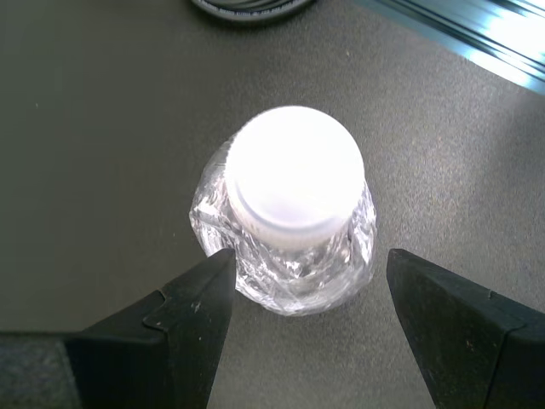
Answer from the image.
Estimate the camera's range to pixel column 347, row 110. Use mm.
270 mm.
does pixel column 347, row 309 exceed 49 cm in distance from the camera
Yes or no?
No.
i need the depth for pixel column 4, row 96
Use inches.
11.9 in.
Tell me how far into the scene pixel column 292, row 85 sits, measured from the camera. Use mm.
278 mm.
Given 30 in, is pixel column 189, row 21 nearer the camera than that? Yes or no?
Yes.
